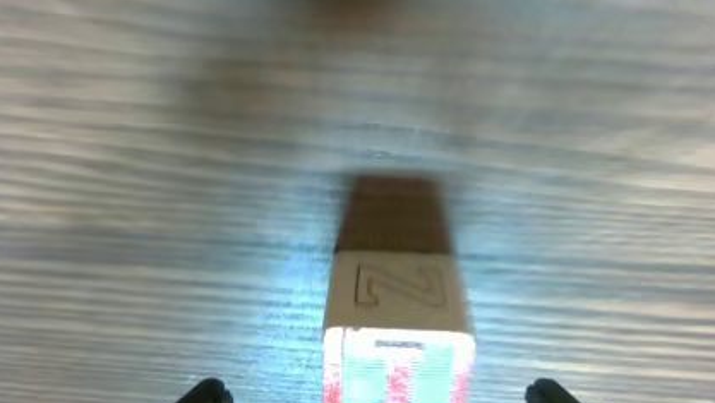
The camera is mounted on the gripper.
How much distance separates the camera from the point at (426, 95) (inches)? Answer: 4.3
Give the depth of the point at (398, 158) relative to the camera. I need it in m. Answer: 0.114
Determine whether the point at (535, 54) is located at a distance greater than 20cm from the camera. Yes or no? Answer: No
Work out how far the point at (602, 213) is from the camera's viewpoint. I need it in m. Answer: 0.117
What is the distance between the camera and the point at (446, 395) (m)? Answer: 0.101
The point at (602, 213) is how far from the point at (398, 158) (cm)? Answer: 4.5
